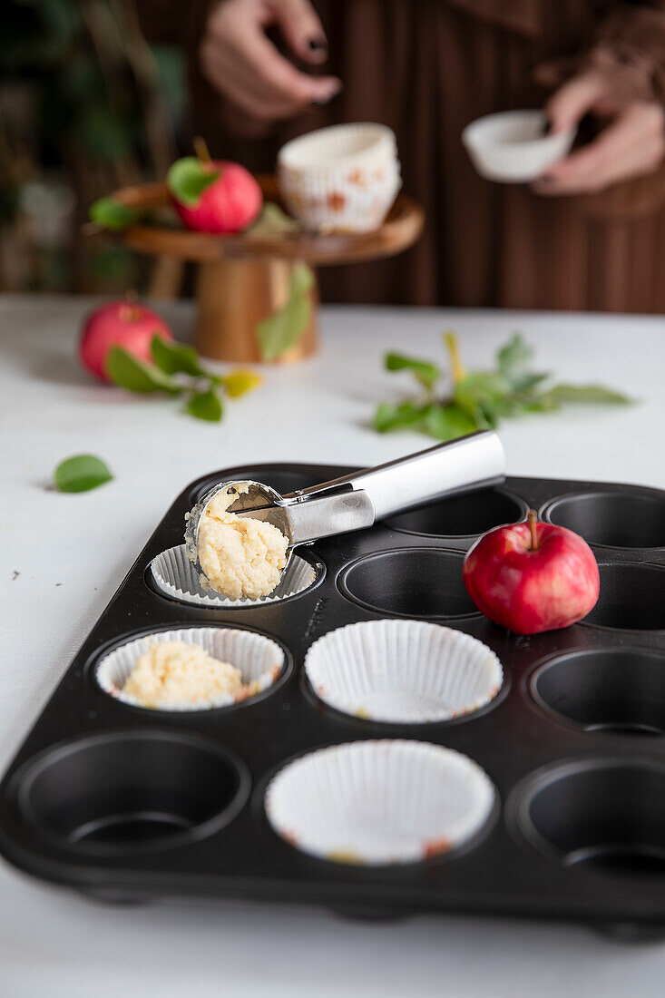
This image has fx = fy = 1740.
Prompt: If you measured the white paper cupcake liner at (378,801) with a tape, what would you get along its longest side? (Unit: centimetres) Roughly is fine. Number only.
Response: 7

Prompt: Along its longest axis, how long is the crumble dough at (182,677)? (Unit: centimetres) Roughly is fine. Number only.
Response: 4

Prompt: Can you estimate how long the green leaf sprig at (480,392) is? (Unit: centimetres) Roughly is fine. Number only.
Response: 13

Prompt: Where along the depth axis is the crumble dough at (182,677), counting from the camera? (Unit: centimetres) Roughly is fine. Number only.
Response: 58

